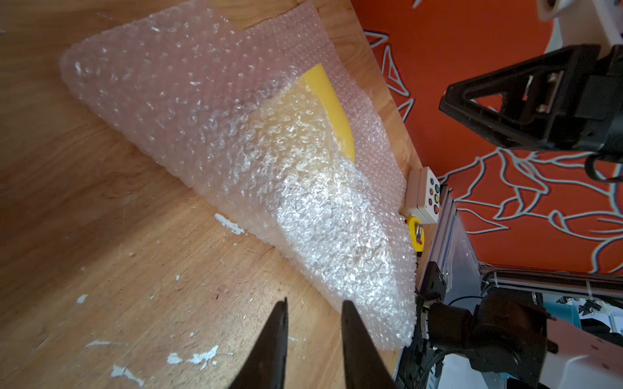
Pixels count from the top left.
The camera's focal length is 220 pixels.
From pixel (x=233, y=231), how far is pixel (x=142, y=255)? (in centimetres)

Straight line: 6.1 cm.

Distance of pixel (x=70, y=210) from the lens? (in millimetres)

I'd say 127 mm.

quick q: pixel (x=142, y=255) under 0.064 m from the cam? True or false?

False

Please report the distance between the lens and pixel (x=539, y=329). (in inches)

That's 11.0 in.

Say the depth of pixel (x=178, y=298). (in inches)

Depth: 6.1 in.

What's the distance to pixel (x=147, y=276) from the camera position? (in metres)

0.145 m.

